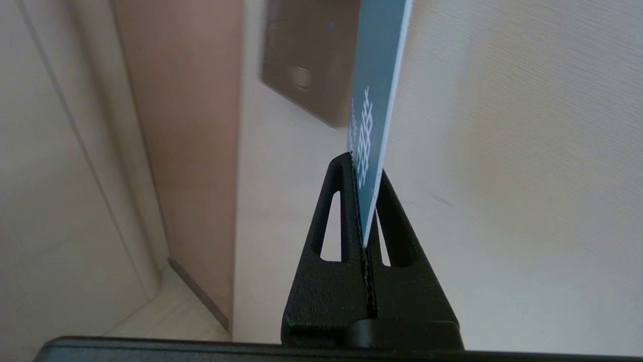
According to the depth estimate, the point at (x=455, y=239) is eighteen centimetres from the camera.
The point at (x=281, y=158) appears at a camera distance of twenty-six centimetres.
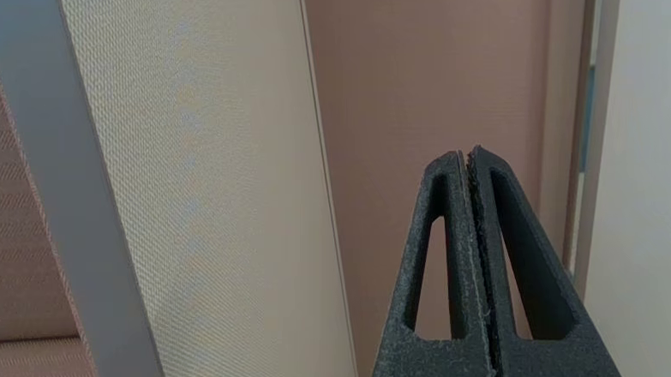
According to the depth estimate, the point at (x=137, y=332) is seventeen centimetres from the camera.
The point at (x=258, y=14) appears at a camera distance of thirty-two centimetres.
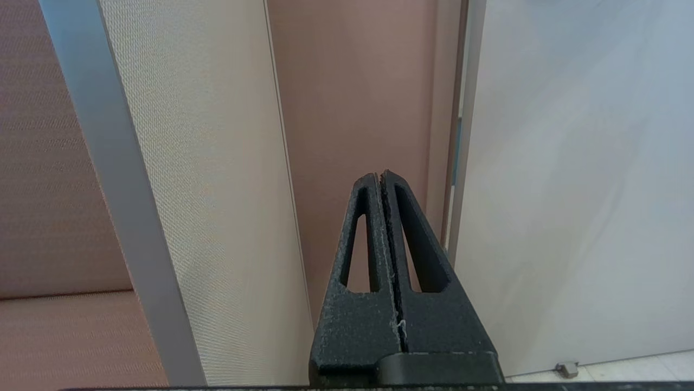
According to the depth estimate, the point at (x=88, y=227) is fifty-four centimetres from the camera.
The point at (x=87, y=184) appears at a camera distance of fifty centimetres.
